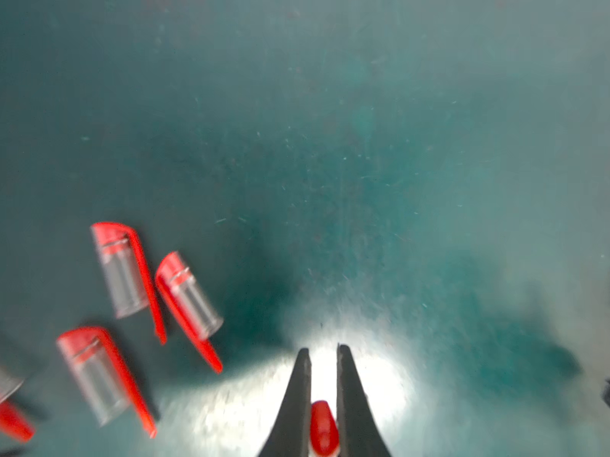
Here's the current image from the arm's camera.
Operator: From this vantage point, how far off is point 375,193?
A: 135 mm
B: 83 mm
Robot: A
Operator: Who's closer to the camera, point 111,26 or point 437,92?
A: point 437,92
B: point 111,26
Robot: B
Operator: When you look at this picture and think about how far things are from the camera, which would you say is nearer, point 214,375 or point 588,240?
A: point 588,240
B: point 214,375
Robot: B
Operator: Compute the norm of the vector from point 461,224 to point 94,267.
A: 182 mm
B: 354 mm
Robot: A
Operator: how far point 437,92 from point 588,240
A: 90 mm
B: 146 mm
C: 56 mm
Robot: B
